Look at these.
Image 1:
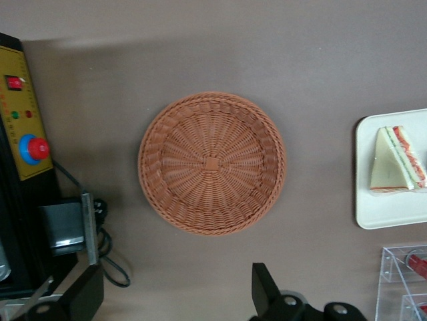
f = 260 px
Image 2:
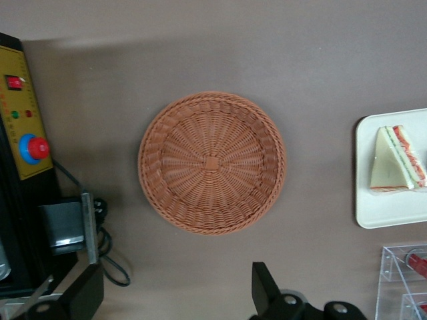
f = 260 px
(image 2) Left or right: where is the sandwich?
Right.
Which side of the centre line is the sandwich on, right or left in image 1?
Right.
